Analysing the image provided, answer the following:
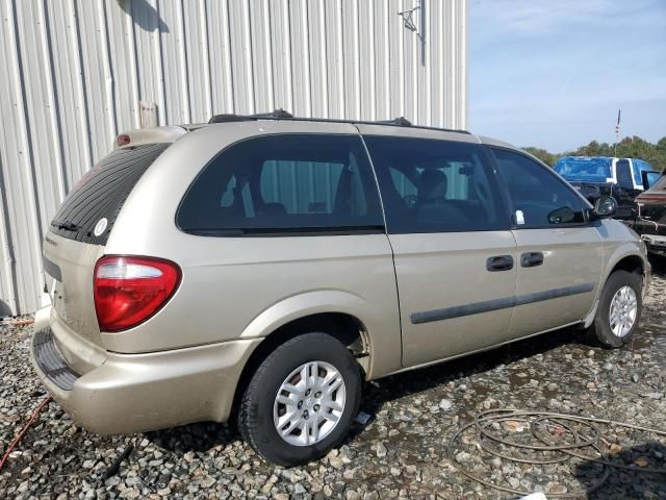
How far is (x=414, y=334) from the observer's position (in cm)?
305

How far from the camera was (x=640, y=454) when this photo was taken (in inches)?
115

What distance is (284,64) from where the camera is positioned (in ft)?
22.7

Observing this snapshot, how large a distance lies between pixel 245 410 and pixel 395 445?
998mm

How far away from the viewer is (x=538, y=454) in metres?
2.92

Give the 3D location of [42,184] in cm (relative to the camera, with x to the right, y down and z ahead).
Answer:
(-307, -69, 550)

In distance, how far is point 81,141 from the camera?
566 cm

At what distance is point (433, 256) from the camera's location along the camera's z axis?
10.0 ft

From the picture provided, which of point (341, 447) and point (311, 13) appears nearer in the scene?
point (341, 447)

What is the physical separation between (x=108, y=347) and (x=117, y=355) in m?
0.06

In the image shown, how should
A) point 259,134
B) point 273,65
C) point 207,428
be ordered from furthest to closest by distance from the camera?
point 273,65
point 207,428
point 259,134

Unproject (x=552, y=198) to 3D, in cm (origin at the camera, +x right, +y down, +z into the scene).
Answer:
(169, -40, 401)

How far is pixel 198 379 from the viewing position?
92.2 inches

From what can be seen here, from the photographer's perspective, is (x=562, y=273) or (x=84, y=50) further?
(x=84, y=50)

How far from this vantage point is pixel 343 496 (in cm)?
257

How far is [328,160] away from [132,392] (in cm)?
153

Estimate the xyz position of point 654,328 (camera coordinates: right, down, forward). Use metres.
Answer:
(3.23, 0.79, 5.24)

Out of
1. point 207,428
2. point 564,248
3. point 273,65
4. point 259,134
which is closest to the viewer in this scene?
point 259,134

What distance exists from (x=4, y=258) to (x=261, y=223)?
4.18 meters

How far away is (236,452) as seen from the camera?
9.63ft

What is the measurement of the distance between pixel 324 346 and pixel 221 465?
88 cm

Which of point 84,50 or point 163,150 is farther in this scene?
point 84,50

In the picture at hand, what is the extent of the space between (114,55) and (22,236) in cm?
219
